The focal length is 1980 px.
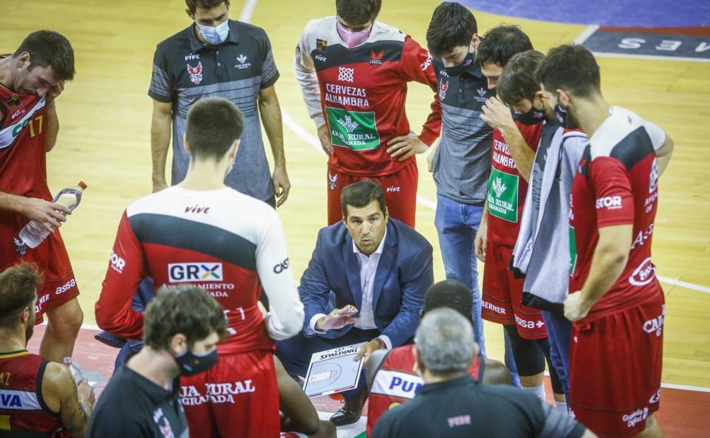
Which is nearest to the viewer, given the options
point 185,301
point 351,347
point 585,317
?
point 185,301

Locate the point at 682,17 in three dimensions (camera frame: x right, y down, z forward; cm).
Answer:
(458, -281, 2759)

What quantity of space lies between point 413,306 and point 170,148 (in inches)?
366

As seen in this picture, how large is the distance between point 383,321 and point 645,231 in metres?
3.18

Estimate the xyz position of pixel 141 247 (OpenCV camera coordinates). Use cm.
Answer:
(-91, 12, 845)

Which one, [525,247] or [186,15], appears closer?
[525,247]

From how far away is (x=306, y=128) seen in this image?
21.6 meters

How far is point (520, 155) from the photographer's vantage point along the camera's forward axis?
405 inches

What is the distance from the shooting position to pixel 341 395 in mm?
12648

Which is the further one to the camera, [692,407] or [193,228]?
[692,407]

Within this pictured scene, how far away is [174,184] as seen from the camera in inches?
496

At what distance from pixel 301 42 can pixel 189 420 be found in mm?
4869

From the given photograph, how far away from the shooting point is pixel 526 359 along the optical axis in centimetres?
1141

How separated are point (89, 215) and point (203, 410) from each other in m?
9.13

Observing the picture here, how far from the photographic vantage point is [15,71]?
436 inches

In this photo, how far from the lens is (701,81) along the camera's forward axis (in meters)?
23.1

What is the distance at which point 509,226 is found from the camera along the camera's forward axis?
11102mm

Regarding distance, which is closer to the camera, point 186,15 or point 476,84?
point 476,84

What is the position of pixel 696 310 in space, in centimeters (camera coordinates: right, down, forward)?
(252, 68, 1459)

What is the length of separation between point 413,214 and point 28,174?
120 inches

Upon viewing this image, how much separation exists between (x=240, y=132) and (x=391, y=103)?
444cm

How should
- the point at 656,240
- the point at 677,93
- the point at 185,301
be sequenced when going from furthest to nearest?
the point at 677,93 → the point at 656,240 → the point at 185,301

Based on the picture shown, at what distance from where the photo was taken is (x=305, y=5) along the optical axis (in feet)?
93.0
